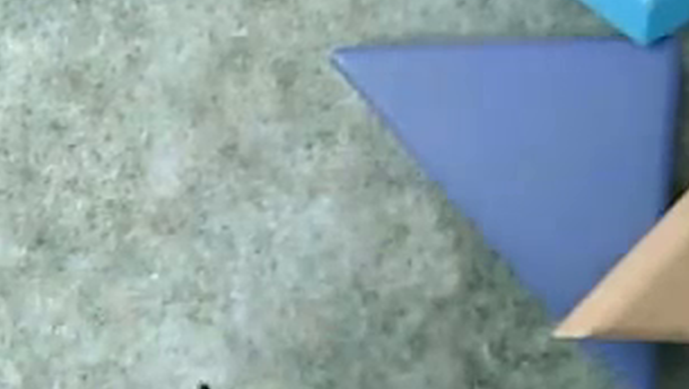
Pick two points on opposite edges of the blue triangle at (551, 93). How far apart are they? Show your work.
Actual span ≈ 2.7 cm
Edges: (444, 188), (613, 39)
Apparent span = √((613 − 444)² + (188 − 39)²) = 225 px
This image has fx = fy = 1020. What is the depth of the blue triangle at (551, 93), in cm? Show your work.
Depth = focal length × actual span ÷ apparent span = 1020 × 2.7 ÷ 225 = 12.2 cm
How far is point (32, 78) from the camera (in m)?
0.151
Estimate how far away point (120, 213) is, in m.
0.146
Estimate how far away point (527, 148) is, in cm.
12.7
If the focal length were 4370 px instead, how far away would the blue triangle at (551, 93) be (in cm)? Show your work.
Depth = focal length × actual span ÷ apparent span = 4370 × 2.7 ÷ 225 = 52.4 cm
